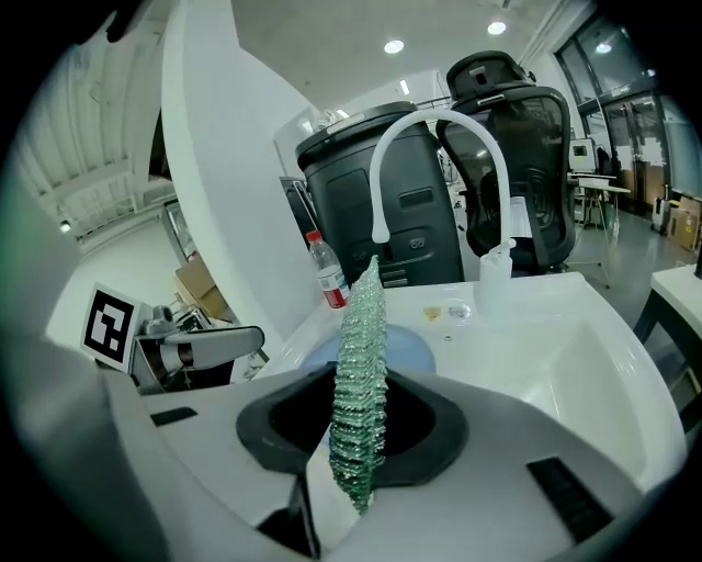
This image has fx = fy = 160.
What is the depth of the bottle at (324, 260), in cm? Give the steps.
Physical size ≈ 19.1 cm
Endpoints: (314, 230), (341, 307)
Apparent size = √((341 − 314)² + (307 − 230)²) = 82 px
Distance = focal length × physical size ÷ apparent size = 160 × 19.1 ÷ 82 = 37.3 cm
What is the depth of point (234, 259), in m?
0.325
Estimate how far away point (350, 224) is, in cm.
61.8
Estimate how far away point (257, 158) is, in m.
0.365
